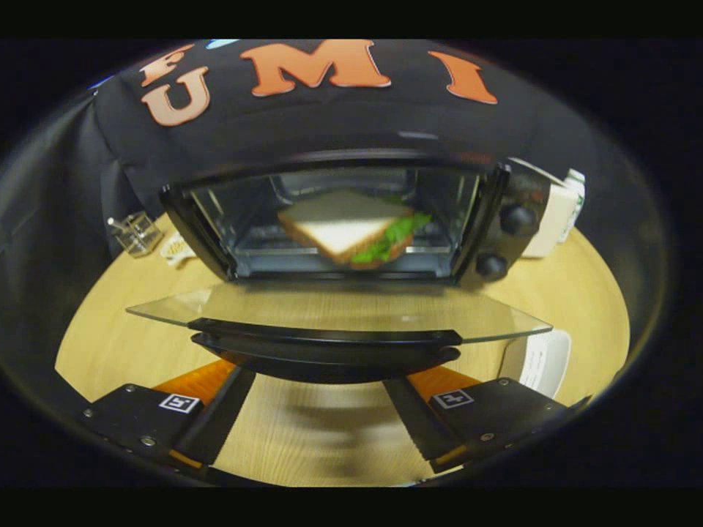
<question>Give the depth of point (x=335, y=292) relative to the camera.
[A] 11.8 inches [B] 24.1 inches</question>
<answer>[A]</answer>
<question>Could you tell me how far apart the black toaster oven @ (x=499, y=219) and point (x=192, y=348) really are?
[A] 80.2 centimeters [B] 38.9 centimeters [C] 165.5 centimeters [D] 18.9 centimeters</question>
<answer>[B]</answer>
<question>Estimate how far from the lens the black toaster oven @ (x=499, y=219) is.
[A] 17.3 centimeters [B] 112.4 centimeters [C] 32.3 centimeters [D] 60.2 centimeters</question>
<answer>[A]</answer>
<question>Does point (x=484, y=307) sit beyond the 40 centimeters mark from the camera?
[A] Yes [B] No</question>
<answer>[B]</answer>
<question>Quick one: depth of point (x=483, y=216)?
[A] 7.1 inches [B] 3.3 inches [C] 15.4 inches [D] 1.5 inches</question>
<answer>[A]</answer>
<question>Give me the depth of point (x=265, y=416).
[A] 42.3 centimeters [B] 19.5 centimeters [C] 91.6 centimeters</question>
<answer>[B]</answer>
